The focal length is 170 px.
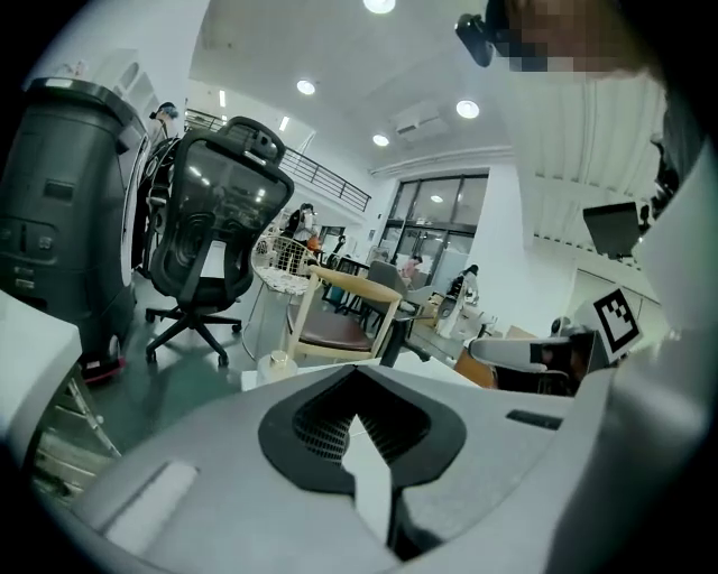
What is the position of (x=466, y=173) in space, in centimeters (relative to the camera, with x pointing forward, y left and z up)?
(394.7, -318.7, 326.4)

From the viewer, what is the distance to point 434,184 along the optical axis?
15.736ft

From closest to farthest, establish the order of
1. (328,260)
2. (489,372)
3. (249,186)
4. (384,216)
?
(249,186)
(489,372)
(328,260)
(384,216)

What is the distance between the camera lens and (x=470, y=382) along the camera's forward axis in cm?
53.5

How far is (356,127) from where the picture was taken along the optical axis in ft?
13.909

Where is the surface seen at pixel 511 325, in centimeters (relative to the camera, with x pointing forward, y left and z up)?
(265.4, -306.5, -83.4)

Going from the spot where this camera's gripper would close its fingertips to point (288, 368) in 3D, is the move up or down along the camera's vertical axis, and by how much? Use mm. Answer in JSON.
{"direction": "down", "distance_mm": 81}

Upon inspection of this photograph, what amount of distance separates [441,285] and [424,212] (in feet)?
7.939

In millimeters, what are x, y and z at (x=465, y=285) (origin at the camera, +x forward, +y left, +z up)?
(2602, -1827, -21)

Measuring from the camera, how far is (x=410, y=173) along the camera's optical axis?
16.753 feet

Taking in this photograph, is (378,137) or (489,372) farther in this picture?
(378,137)

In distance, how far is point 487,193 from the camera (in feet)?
10.684

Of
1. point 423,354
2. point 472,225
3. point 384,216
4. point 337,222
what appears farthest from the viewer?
point 337,222

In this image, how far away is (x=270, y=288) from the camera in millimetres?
891

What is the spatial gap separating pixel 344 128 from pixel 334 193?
2.241m

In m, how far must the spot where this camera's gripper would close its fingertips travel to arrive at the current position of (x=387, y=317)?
0.593

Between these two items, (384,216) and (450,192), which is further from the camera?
(384,216)

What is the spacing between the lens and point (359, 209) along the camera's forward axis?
6299mm

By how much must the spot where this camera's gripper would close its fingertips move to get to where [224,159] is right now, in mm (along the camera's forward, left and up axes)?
(323, 485, 502)

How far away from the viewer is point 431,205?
189.26 inches

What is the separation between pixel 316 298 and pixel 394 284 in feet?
5.079

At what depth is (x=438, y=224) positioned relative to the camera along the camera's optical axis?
14.808ft

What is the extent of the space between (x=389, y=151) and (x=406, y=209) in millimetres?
2227

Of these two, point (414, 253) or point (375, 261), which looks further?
point (414, 253)

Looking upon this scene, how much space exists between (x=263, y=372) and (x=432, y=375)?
0.539m

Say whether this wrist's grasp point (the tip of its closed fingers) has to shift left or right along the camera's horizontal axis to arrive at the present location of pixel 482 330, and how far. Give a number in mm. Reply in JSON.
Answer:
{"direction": "right", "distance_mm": 1087}

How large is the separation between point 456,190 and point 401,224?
2.075 meters
